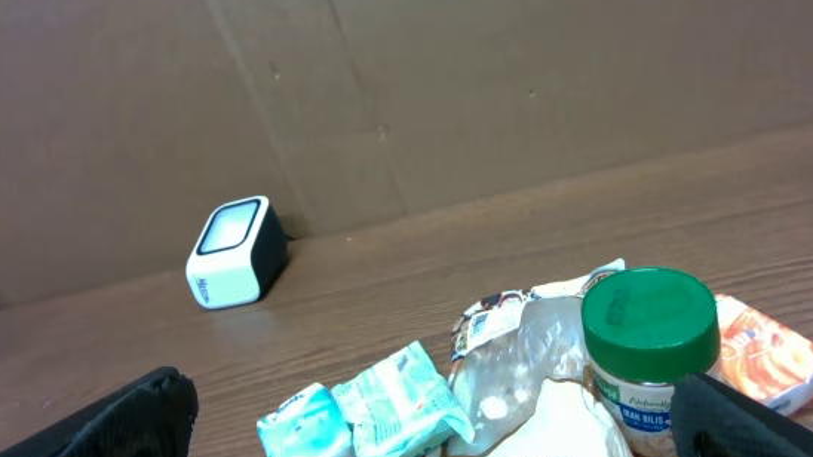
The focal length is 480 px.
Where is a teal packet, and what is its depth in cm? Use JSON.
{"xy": [402, 410], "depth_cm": 30.8}
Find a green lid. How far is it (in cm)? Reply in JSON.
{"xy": [649, 306], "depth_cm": 24.3}
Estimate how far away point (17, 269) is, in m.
0.805
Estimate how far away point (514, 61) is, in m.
0.549
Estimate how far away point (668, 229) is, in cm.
44.2
